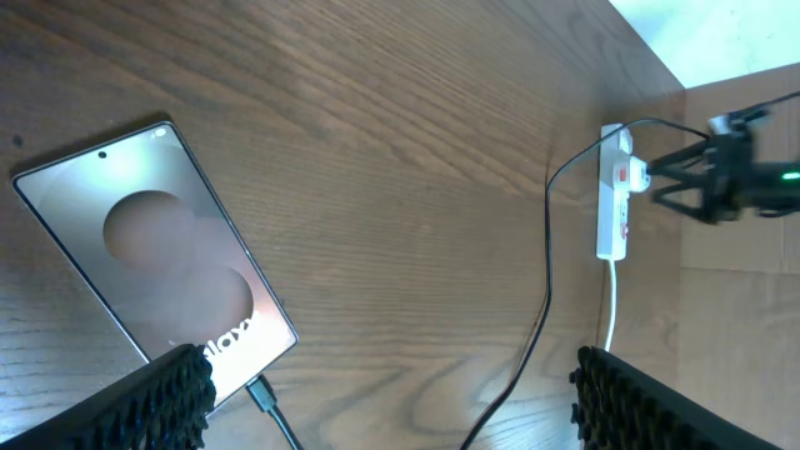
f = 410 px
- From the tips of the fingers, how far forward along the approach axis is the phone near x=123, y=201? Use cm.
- It's 12.6 cm.
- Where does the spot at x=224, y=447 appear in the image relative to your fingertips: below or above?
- The spot at x=224, y=447 appears below the fingertips in the image.
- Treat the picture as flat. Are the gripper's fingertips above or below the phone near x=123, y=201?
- In the picture, the gripper's fingertips are below the phone near x=123, y=201.
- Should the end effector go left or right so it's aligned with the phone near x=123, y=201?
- Hmm, left.
